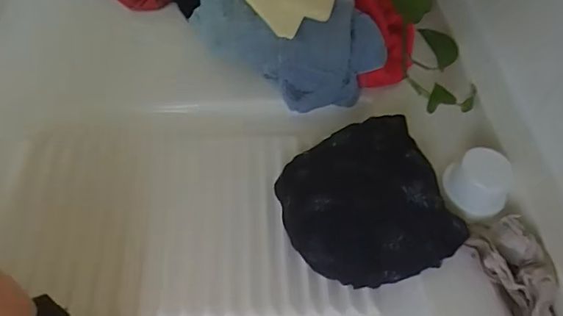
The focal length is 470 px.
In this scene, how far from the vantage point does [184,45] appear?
1.963 ft

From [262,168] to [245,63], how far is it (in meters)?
0.120

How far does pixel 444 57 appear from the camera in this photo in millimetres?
493

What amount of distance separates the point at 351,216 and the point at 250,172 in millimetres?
197

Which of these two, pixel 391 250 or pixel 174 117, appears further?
pixel 174 117

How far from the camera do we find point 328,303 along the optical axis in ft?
1.287

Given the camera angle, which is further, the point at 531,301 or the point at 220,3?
the point at 220,3

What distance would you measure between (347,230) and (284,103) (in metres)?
0.196

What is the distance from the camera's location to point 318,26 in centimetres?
50.1

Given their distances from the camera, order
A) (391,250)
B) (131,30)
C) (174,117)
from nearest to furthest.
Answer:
(391,250) < (174,117) < (131,30)

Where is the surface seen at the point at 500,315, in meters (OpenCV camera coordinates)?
(0.176, 0.127, 0.378)

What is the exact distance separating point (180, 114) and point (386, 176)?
0.247m

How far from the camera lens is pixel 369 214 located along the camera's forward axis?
364 mm

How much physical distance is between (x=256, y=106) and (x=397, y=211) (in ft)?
0.714

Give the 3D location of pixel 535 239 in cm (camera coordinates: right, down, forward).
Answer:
(20.6, 6.6, 38.3)

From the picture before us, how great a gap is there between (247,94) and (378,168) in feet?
0.676

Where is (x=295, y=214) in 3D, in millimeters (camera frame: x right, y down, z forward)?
(11, 48, 394)

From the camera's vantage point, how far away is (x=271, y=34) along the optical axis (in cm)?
50.3

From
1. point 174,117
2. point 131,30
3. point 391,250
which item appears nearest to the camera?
point 391,250

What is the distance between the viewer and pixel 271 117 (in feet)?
1.682

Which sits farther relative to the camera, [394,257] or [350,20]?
[350,20]

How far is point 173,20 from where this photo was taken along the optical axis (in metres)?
0.629

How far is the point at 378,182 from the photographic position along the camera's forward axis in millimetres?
371
